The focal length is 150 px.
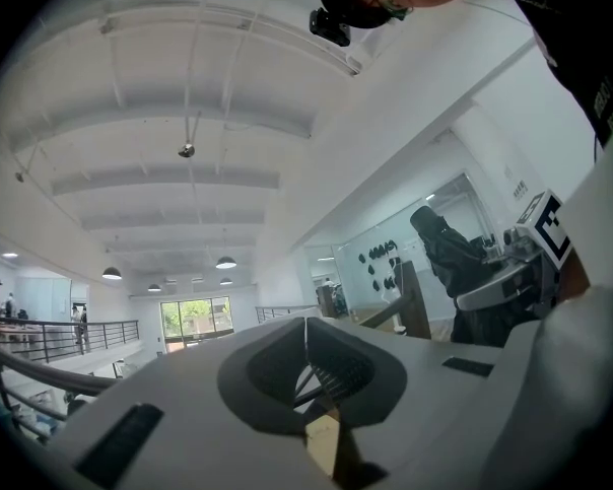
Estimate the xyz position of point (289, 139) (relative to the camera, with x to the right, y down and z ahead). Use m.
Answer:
(-0.254, -1.648, 2.098)

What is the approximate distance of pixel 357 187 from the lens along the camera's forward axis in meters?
1.50

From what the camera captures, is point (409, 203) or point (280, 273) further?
point (280, 273)

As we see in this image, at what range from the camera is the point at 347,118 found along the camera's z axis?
148.7 cm

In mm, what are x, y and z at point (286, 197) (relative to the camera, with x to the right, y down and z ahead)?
(-399, -971, 3009)

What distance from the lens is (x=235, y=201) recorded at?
355.0cm

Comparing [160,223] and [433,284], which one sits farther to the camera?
[160,223]

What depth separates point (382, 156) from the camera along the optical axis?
1217 mm

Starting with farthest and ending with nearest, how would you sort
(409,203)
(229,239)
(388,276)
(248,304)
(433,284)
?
(248,304), (229,239), (388,276), (409,203), (433,284)

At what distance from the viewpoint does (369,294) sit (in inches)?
141.62

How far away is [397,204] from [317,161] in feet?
6.31

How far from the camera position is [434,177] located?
2145mm

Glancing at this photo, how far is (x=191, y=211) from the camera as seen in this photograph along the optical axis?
3.38 metres

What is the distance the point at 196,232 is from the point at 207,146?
289.1 cm

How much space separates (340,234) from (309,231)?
199.1 cm

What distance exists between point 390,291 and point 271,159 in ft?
12.29

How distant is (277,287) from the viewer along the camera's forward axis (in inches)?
173.94

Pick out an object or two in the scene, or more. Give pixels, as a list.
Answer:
- person [443, 254]
